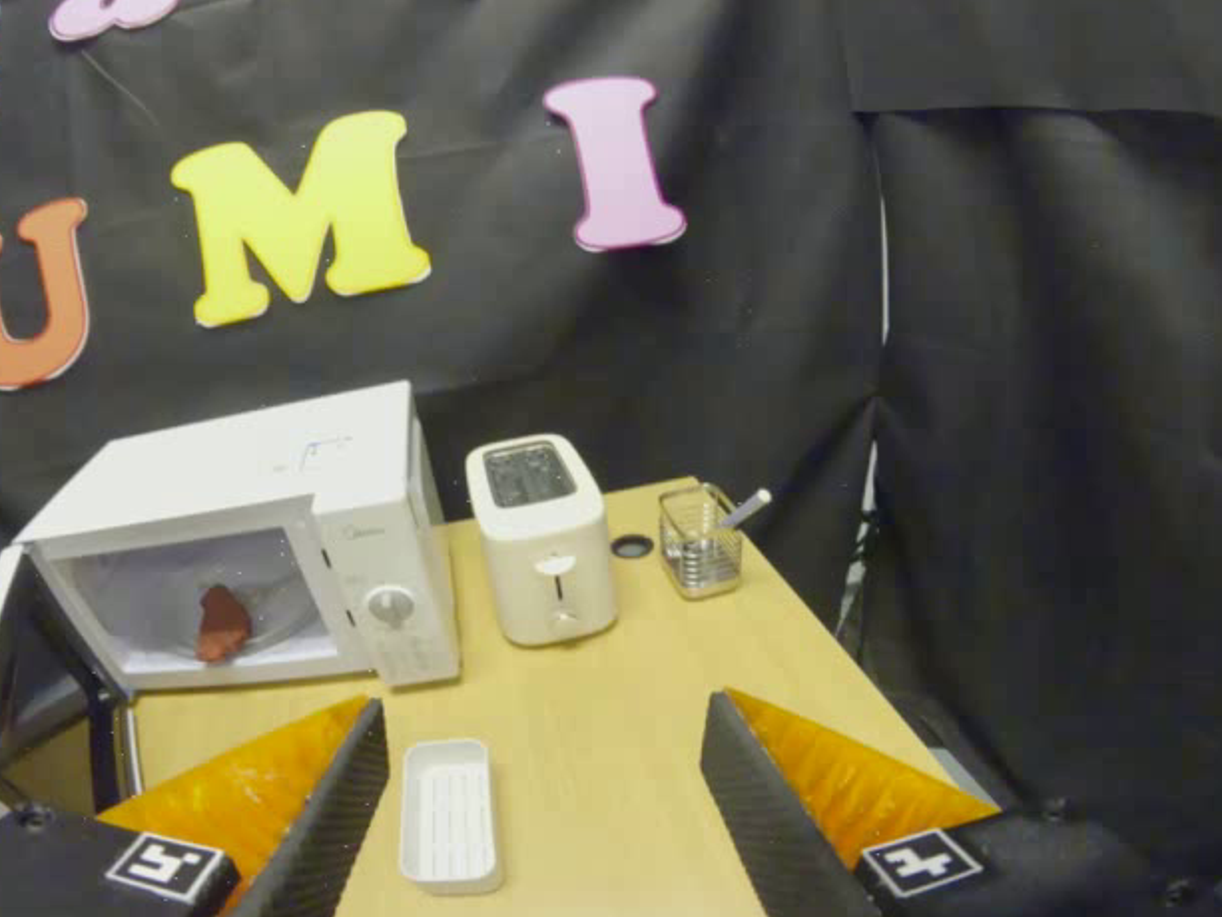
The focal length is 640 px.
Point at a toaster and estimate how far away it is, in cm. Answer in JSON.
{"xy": [543, 535], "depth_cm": 59.9}
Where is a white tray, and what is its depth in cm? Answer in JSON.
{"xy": [449, 814], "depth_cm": 44.9}
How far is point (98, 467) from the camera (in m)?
0.64
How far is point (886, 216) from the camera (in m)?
0.88
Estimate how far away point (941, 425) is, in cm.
91.6
